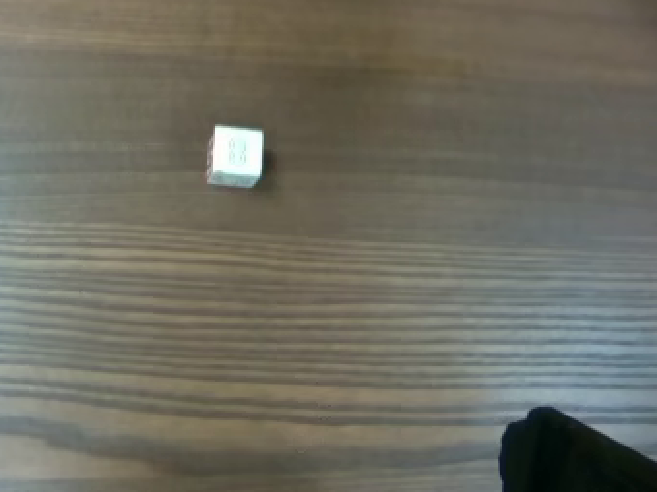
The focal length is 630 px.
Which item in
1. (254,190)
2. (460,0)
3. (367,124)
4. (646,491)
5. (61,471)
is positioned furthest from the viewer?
(460,0)

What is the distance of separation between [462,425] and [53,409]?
0.255 meters

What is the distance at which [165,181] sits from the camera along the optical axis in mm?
393

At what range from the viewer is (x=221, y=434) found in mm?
377

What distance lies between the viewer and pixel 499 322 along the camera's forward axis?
0.446 metres

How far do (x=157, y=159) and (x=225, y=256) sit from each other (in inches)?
3.02

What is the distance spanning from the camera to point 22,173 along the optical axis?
0.366 metres

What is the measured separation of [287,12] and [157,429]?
0.963ft

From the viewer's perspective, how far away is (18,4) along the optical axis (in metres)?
0.384

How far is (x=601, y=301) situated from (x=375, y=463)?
0.647 ft

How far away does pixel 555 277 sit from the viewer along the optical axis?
1.525 ft

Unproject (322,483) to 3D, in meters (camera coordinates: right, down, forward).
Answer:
(-0.006, 0.144, 0.391)

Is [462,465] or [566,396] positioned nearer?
[462,465]

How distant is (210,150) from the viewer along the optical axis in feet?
1.302

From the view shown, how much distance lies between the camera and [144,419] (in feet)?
1.197

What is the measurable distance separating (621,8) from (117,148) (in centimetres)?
40.6

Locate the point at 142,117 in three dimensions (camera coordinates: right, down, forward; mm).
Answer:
(-122, -84, 396)

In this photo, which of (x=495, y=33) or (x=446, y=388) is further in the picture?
(x=495, y=33)

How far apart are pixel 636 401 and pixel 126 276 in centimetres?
35.0

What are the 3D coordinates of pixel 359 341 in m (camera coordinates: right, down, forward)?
(0.017, 0.061, 0.414)

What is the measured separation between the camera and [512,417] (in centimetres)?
43.6

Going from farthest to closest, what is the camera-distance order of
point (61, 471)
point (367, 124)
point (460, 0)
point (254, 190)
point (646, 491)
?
1. point (460, 0)
2. point (367, 124)
3. point (254, 190)
4. point (61, 471)
5. point (646, 491)

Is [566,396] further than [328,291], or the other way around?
[566,396]
